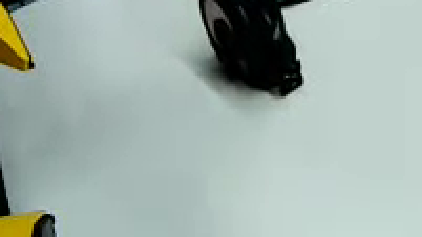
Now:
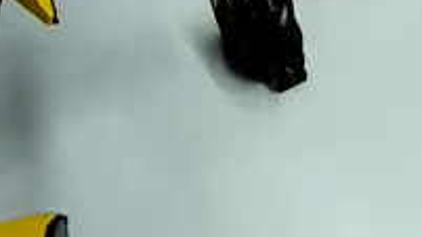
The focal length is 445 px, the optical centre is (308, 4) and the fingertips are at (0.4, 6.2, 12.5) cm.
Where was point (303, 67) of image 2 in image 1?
[299, 73]
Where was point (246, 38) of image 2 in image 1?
[246, 55]
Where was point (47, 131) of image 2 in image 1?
[70, 157]
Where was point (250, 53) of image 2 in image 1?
[251, 67]
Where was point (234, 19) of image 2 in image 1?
[233, 40]
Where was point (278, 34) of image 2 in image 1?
[273, 47]
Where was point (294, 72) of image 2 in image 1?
[293, 77]
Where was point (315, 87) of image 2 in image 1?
[313, 89]
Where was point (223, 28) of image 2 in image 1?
[220, 50]
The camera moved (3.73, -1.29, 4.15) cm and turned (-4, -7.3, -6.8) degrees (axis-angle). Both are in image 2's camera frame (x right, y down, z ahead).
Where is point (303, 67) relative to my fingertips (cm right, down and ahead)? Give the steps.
Same point in image 1: (299, 73)
Lens distortion: small
Without the rotation = (299, 73) rotated by (4, 7.3, 6.8) degrees = (349, 44)
Shift in x = 349 - 303 = 46 px
Pixels from centre = 349 - 308 = 41 px
Depth = (focal length * move right - pixels from centre * move ahead) / shift = (445 * 3.73 - 41 * 4.15) / 46 = (1659.85 - 170.15) / 46 = 1489.7 / 46 = 32.4 cm
Right of the camera = (x - centre x) * depth / focal length = (303 - 308) * 32.4 / 445 = -0.4 cm
Down from the camera = (y - centre y) * depth / focal length = (67 - 4) * 32.4 / 445 = 4.6 cm
From the fingertips = (right, down, depth) - fingertips = (-0.4, 4.6, 32.4) - (0.4, 6.2, 12.5) = (-0.8, -1.6, 19.9) cm
Between the fingers? no
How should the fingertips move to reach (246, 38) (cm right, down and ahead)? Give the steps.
Same point in image 1: (246, 55)
Lens distortion: small
Without the rotation = (246, 55) rotated by (4, 7.3, 6.8) degrees = (299, 19)
Shift in x = 299 - 246 = 53 px
Pixels from centre = 299 - 308 = -9 px
Depth = (focal length * move right - pixels from centre * move ahead) / shift = (445 * 3.73 - (-9) * 4.15) / 53 = (1659.85 - (-37.35)) / 53 = 1697.2 / 53 = 32.0 cm
Right of the camera = (x - centre x) * depth / focal length = (246 - 308) * 32.0 / 445 = -4.5 cm
Down from the camera = (y - centre y) * depth / focal length = (38 - 4) * 32.0 / 445 = 2.4 cm
From the fingertips = (right, down, depth) - fingertips = (-4.5, 2.4, 32.0) - (0.4, 6.2, 12.5) = (-4.9, -3.8, 19.5) cm
Between the fingers? no
